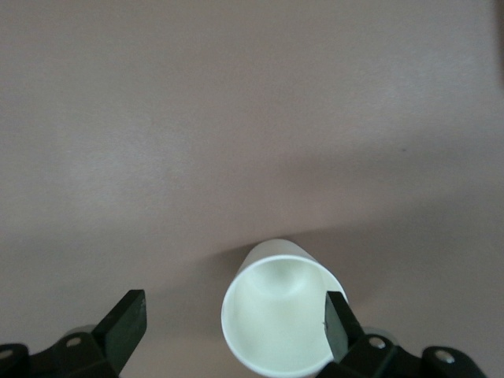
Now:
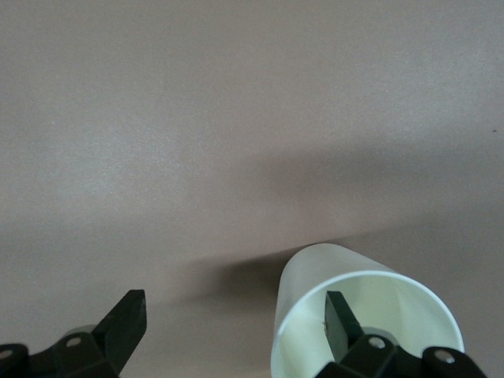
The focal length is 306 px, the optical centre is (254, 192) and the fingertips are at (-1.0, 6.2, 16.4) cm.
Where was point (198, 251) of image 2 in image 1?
[181, 247]
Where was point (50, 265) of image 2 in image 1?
[66, 261]
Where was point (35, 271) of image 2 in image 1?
[55, 266]
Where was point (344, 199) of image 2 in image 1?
[294, 202]
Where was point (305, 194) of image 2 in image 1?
[262, 200]
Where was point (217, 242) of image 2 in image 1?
[196, 240]
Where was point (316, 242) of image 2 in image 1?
[271, 238]
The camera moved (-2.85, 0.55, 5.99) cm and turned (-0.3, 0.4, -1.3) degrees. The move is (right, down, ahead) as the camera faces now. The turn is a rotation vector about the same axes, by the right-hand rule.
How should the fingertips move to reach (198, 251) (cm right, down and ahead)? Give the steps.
In image 1: (181, 247)
Lens distortion: small
Corrected for the turn = (181, 247) rotated by (0.3, -0.4, 1.3) degrees = (178, 244)
Parallax in x = 178 − 198 = -20 px
Pixels from centre = 178 − 254 = -76 px
Depth = (focal length × move right − pixels from centre × move ahead) / parallax = (306 × (-2.85) − (-76) × 5.99) / (-20) = (-872.1 − (-455.24)) / (-20) = -416.86 / (-20) = 20.8 cm
Right of the camera = (x − centre x) × depth / focal length = (198 − 254) × 20.8 / 306 = -3.8 cm
Down from the camera = (y − centre y) × depth / focal length = (251 − 192) × 20.8 / 306 = 4.0 cm
Offset = (right, down, depth) − fingertips = (-3.8, 4.0, 20.8) − (-1.0, 6.2, 16.4) = (-2.8, -2.2, 4.4) cm
Between the fingers? no
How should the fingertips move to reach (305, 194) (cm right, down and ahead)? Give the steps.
In image 1: (262, 200)
Lens distortion: small
Corrected for the turn = (262, 200) rotated by (0.3, -0.4, 1.3) degrees = (260, 199)
Parallax in x = 260 − 305 = -45 px
Pixels from centre = 260 − 254 = 6 px
Depth = (focal length × move right − pixels from centre × move ahead) / parallax = (306 × (-2.85) − 6 × 5.99) / (-45) = (-872.1 − 35.94) / (-45) = -908.04 / (-45) = 20.2 cm
Right of the camera = (x − centre x) × depth / focal length = (305 − 254) × 20.2 / 306 = 3.4 cm
Down from the camera = (y − centre y) × depth / focal length = (194 − 192) × 20.2 / 306 = 0.1 cm
Offset = (right, down, depth) − fingertips = (3.4, 0.1, 20.2) − (-1.0, 6.2, 16.4) = (4.4, -6.1, 3.8) cm
Between the fingers? no
